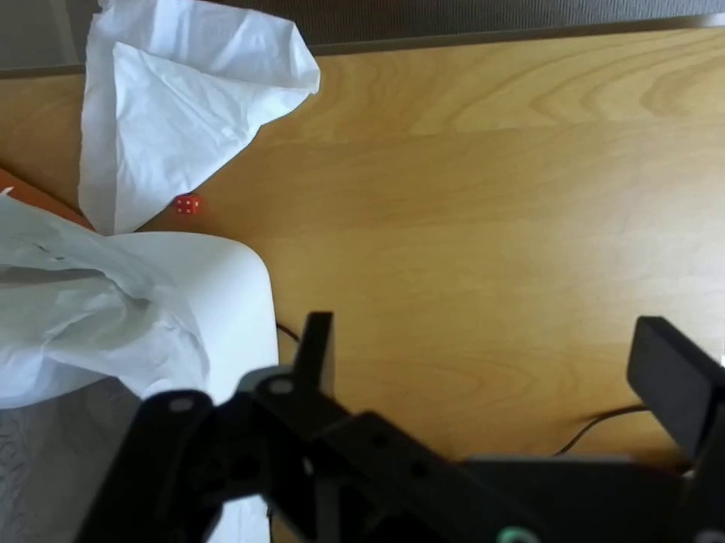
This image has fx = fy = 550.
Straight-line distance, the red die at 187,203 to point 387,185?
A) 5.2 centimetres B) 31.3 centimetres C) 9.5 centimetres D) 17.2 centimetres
D
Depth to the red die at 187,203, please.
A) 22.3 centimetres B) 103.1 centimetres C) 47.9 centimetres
C
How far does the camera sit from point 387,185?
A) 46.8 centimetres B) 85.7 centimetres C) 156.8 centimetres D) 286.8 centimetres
A
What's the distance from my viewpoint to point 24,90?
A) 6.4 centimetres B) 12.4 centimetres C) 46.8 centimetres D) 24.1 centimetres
C
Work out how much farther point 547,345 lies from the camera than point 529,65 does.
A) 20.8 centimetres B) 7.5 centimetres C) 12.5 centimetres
B
